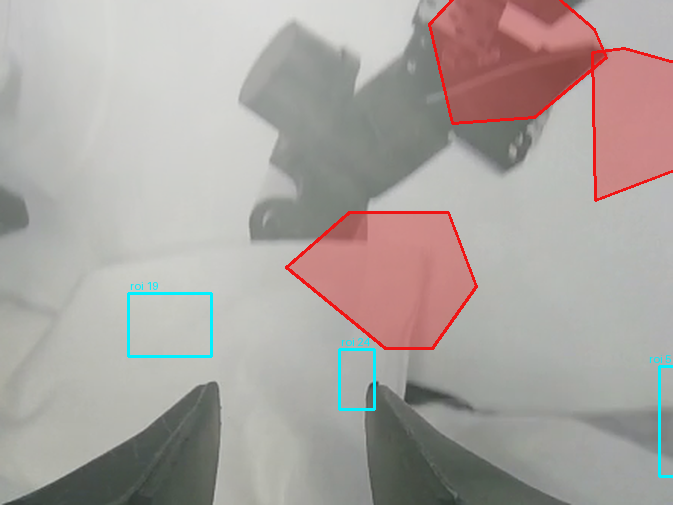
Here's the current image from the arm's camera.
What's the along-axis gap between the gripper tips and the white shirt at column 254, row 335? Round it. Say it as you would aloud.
Six centimetres.
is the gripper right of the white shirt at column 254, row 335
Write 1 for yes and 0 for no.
1
